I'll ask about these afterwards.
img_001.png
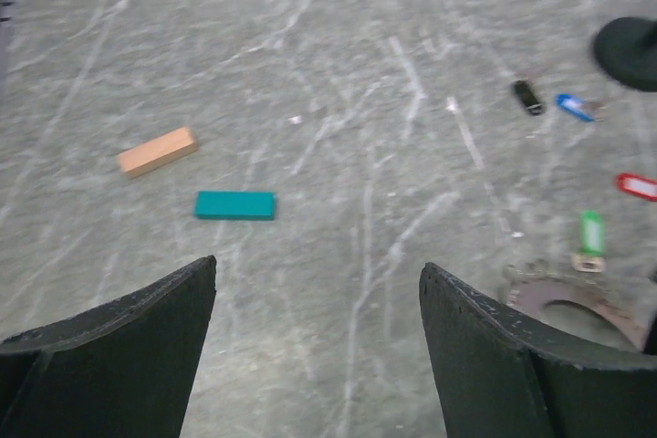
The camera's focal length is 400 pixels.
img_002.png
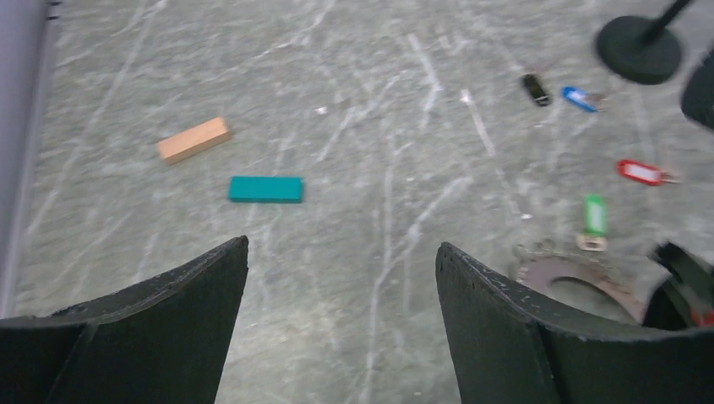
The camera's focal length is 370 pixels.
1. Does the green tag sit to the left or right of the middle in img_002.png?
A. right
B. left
A. right
